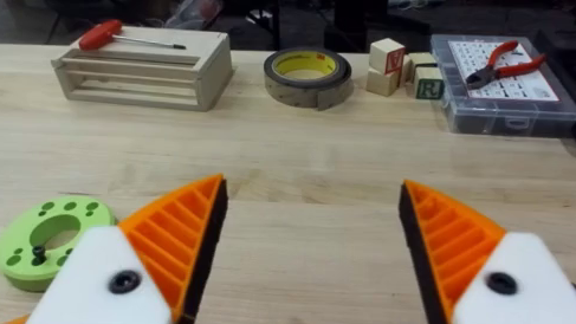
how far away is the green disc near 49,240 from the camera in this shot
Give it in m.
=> About 0.368 m.
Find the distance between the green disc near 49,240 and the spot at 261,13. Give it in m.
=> 2.763 m
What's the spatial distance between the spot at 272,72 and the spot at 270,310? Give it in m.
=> About 0.315 m, straight-line.
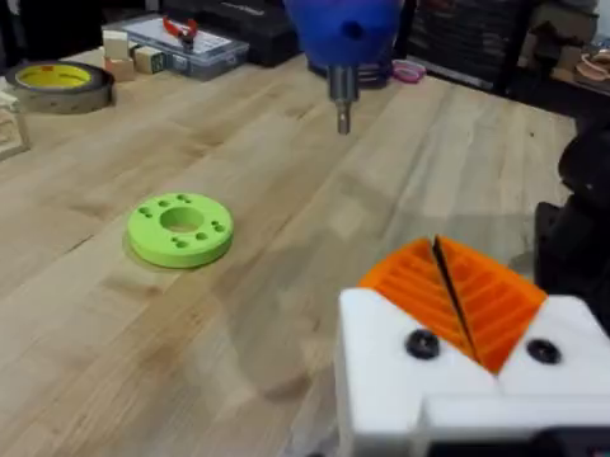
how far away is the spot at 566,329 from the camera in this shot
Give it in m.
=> About 0.120 m.
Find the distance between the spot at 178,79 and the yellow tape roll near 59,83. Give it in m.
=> 0.168 m
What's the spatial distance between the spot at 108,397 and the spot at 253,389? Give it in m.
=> About 0.090 m, straight-line.
